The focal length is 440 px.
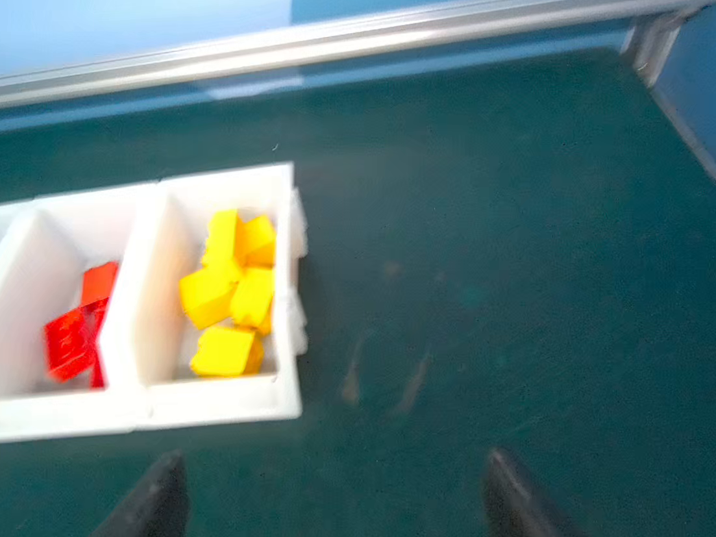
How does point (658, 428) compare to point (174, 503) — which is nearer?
point (174, 503)

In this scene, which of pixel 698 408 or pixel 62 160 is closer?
pixel 698 408

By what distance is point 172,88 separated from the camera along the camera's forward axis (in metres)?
0.540

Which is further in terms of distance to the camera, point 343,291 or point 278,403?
point 343,291

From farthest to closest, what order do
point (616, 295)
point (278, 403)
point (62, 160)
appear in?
1. point (62, 160)
2. point (616, 295)
3. point (278, 403)

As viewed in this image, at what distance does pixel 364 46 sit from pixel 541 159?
0.710ft

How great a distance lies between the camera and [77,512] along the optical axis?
305mm

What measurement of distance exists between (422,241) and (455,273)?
0.140 feet

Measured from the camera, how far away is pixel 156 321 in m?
0.341

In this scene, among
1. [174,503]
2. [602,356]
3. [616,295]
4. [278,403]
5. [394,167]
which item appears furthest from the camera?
[394,167]

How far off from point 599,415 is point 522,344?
63mm

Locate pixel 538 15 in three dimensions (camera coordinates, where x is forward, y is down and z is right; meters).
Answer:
(0.449, -0.246, 0.185)

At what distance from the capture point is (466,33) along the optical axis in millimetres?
456

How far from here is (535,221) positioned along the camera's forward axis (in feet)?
1.345

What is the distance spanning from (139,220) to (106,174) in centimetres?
20.8

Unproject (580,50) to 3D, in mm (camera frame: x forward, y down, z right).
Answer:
(537, -250, 269)

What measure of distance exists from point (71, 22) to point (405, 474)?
56.2 centimetres

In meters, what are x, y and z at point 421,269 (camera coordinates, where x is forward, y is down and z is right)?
(0.391, -0.001, 0.054)

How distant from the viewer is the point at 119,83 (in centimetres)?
48.2

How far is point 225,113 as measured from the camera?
53.7 centimetres

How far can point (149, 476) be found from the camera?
8.4cm

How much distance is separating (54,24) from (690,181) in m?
0.685

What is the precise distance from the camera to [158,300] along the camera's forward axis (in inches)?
13.48
